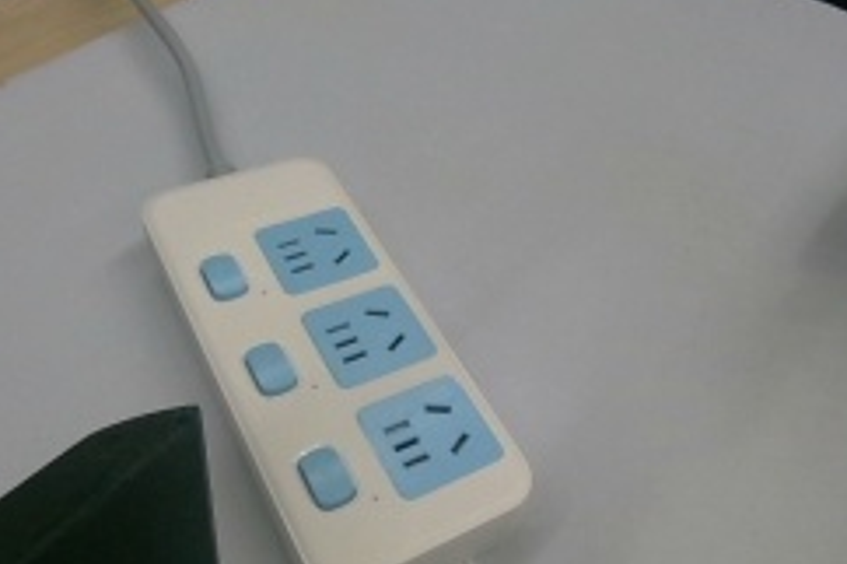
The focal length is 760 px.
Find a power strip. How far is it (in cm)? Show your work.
Pixel: (386, 457)
Edge pixels: (239, 429), (443, 338)
Span in pixels = √((443 − 239)² + (429 − 338)²) = 223 px
True span ≈ 7.0 cm
Distance = focal length × true span ÷ span in pixels = 760 × 7.0 ÷ 223 = 23.9 cm
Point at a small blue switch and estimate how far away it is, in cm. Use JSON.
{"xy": [323, 471], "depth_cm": 21.3}
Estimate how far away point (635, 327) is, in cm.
30.3
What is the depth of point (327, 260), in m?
0.26
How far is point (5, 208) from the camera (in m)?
0.29
